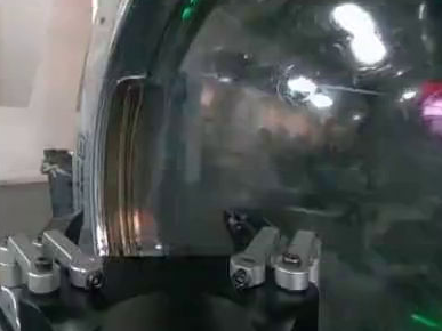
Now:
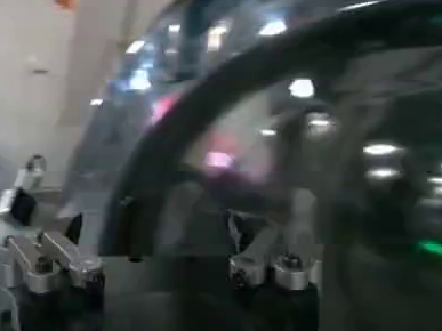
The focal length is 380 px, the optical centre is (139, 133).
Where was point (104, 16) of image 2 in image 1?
out of view
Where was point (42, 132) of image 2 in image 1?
out of view
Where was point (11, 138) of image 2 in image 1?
out of view
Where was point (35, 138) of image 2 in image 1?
out of view
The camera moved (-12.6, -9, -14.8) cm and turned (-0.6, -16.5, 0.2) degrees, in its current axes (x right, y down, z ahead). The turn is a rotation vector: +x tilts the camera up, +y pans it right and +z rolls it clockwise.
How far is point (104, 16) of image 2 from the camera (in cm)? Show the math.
Same point in image 1: out of view, so can't triangulate
Estimated depth: about 151.5 cm
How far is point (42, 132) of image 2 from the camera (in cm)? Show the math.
Same point in image 1: out of view, so can't triangulate
Estimated depth: about 339.0 cm
